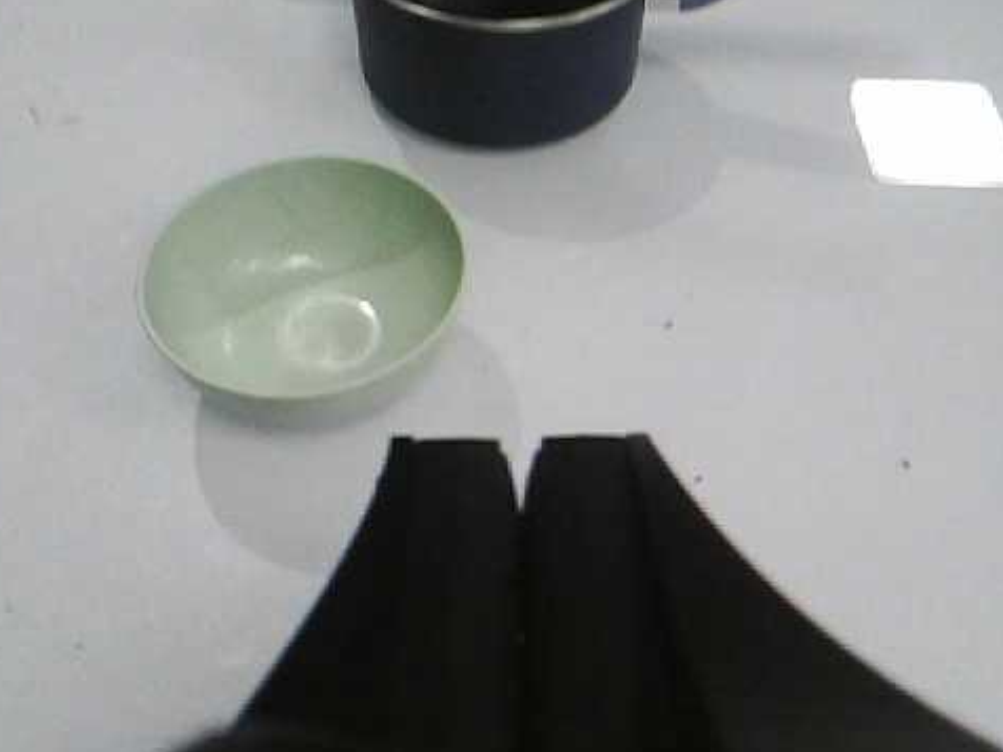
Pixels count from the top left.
| the green bowl span across | 0.133 meters |
| depth of the green bowl | 0.495 meters |
